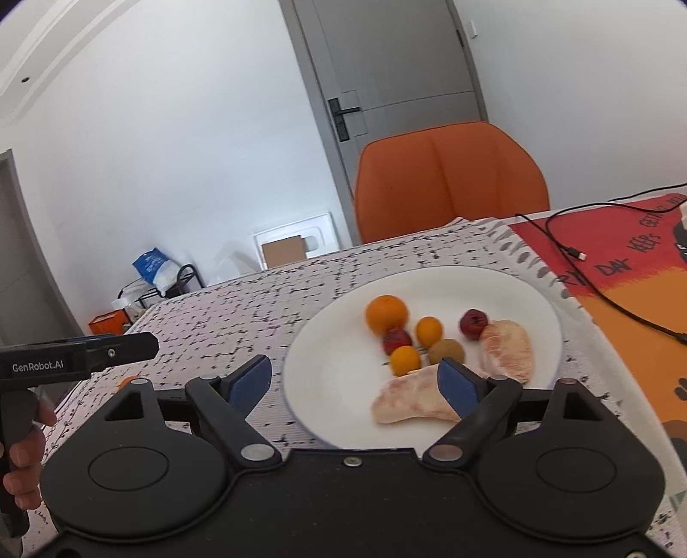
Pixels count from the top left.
Question: What's the camera's distance to the point at 208,272? Tell me briefly.
Answer: It's about 1.91 m away.

Question: How far does the camera sit from the point at 322,536? Tell me briefly.
Answer: It's about 0.04 m away.

Question: Does the camera see the point at 410,306 from a shorter distance than the point at 189,188?
Answer: yes

Question: Please tell me the depth of the point at 207,53 as seen from the camera. Tell me briefly.
Answer: I'd say 1.31 m.

